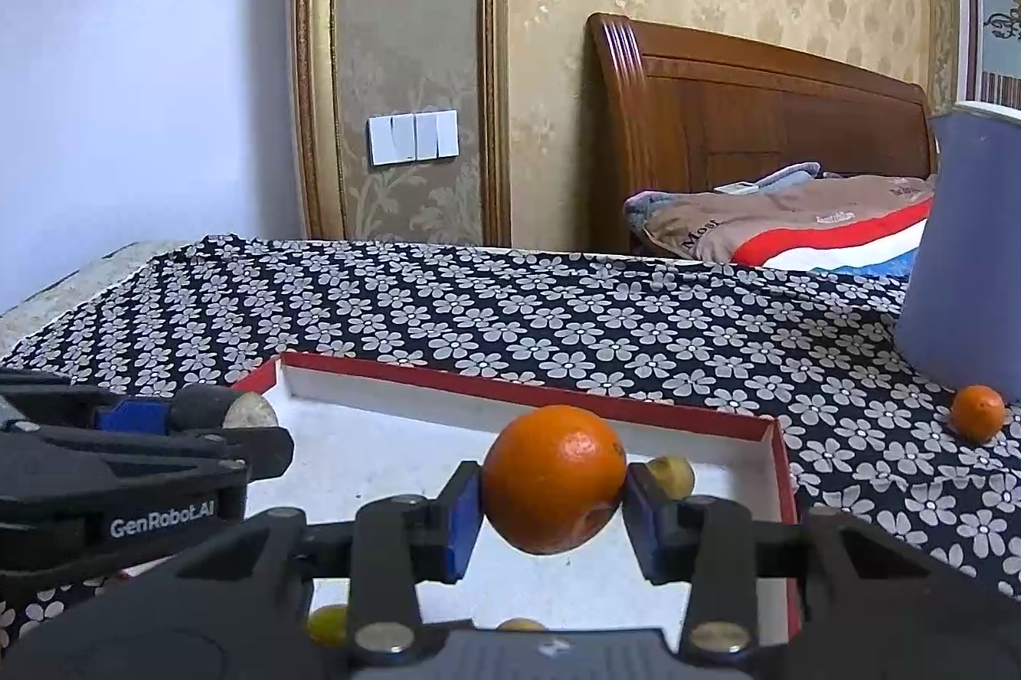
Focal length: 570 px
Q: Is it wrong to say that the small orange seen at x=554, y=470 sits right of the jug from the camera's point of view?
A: Yes
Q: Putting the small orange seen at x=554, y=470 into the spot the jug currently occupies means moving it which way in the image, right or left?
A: Right
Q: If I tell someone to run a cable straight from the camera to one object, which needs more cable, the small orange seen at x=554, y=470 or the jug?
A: The jug
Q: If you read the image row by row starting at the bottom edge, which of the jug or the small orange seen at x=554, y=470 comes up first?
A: The small orange
